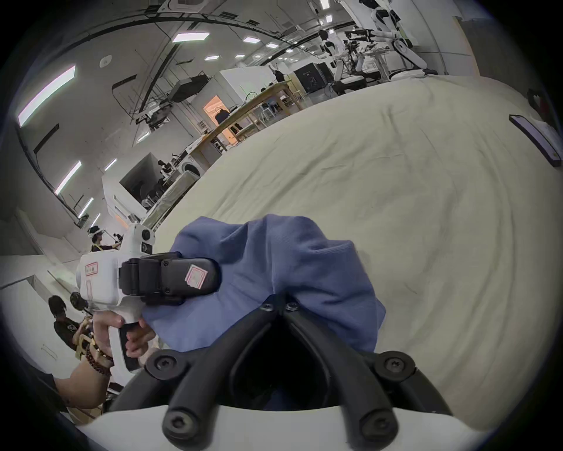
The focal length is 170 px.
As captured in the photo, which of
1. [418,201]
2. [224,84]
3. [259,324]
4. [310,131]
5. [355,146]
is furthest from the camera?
[224,84]

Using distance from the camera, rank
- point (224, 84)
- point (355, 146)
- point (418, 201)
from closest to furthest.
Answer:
point (418, 201) < point (355, 146) < point (224, 84)

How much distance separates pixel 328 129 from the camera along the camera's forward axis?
14.07 inches

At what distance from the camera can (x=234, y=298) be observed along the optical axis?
119mm

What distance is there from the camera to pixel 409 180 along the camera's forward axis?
0.468 feet

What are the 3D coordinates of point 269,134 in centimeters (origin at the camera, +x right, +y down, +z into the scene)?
(-6.3, -46.3, 75.9)

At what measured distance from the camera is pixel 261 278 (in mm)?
115

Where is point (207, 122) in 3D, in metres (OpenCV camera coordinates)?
(-3.498, -4.855, 6.365)

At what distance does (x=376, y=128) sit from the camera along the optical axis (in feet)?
0.818

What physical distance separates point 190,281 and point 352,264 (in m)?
0.145

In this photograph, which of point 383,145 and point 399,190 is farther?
point 383,145

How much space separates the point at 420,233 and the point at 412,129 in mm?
214

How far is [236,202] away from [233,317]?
0.268 meters

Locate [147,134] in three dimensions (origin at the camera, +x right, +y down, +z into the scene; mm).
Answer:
(-5840, -3961, 4909)

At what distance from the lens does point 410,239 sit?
0.107 meters

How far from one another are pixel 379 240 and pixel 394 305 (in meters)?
0.058

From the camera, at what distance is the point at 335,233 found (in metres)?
0.156

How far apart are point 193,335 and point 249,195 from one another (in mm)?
272

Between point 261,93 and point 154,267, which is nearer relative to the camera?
point 154,267

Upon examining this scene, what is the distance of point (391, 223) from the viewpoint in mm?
128

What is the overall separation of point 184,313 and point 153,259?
0.207ft

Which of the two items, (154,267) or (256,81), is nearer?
(154,267)

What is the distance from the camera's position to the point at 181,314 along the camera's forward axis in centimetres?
13.6
